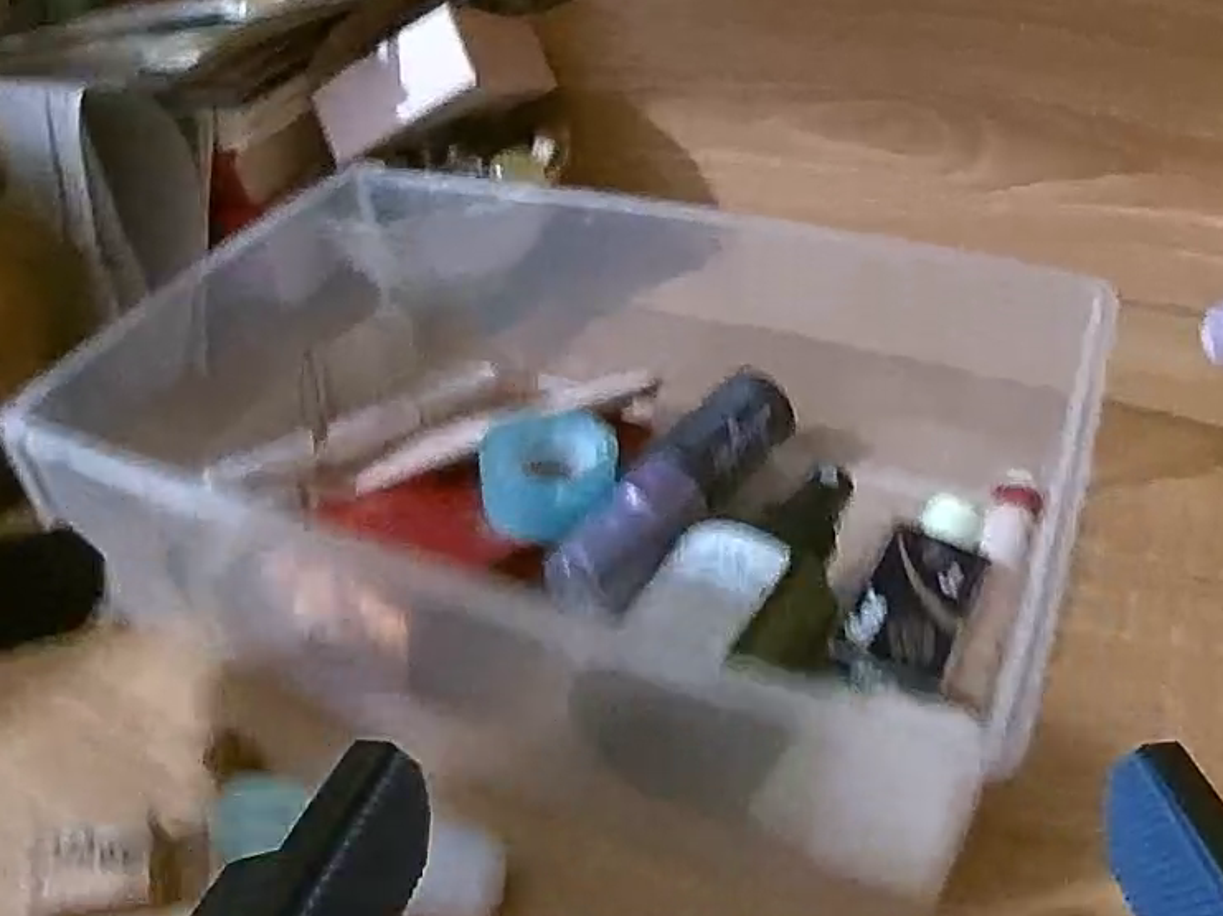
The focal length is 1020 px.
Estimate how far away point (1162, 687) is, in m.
0.249
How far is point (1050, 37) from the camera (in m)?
0.345
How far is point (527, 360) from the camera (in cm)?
35.1
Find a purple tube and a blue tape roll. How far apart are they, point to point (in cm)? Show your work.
Purple tube: pixel (718, 446), depth ≈ 28.5 cm
Blue tape roll: pixel (545, 467), depth ≈ 29.4 cm
Gap across the image ≈ 5.2 cm
Depth gap = 29.4 - 28.5 = 0.9 cm
Total distance = √(gap across the image² + depth gap²) = √(5.2² + 0.9²) = 5.3 cm
